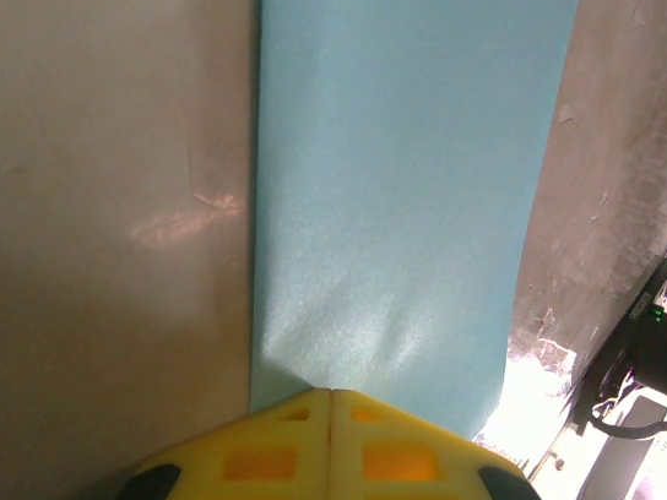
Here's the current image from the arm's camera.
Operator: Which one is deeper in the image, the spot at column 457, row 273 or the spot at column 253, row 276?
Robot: the spot at column 457, row 273
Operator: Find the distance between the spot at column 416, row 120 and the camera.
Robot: 85 millimetres
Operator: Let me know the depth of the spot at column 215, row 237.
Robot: 62 millimetres
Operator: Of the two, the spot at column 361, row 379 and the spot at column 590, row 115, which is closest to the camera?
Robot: the spot at column 361, row 379
